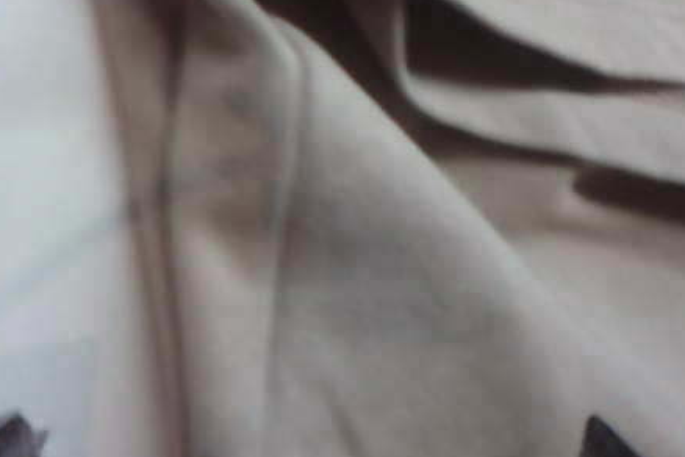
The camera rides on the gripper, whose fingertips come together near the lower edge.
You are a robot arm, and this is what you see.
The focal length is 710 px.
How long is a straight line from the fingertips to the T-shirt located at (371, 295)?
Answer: 3 cm from the fingertips.
